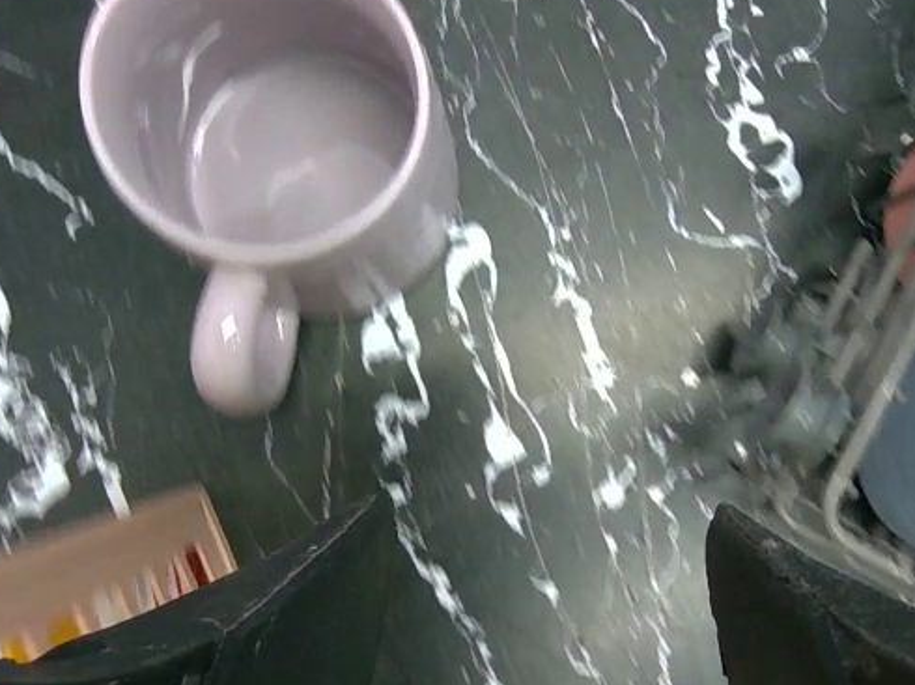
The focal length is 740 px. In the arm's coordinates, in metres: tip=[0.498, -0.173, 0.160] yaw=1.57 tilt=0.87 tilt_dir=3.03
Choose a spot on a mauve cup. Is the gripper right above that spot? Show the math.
Mauve cup: pixel (267, 129)
Going straight down, the gripper lands at: (506, 470)
Offset right in the picture ≈ -0.091 m
Offset up in the picture ≈ 0.130 m
Picture right, in the arm's axes = (cos(yaw), sin(yaw)) = (cos(1.57), sin(1.57)) = (0.001, 1.000)
Picture up, in the arm's axes = (-sin(yaw), cos(yaw)) = (-1.000, 0.001)
Move = offset right · picture right + offset up · picture up = -0.091 · (0.001, 1.000) + 0.130 · (-1.000, 0.001) = (-0.130, -0.091) m
Goal = tip + move = (0.498, -0.173) + (-0.130, -0.091) = (0.368, -0.264) m
Distance to move = √((-0.130)² + (-0.091)²) = 0.159 m
Lined up (within 0.02 m)? 0.159 ≥ 0.02, so no
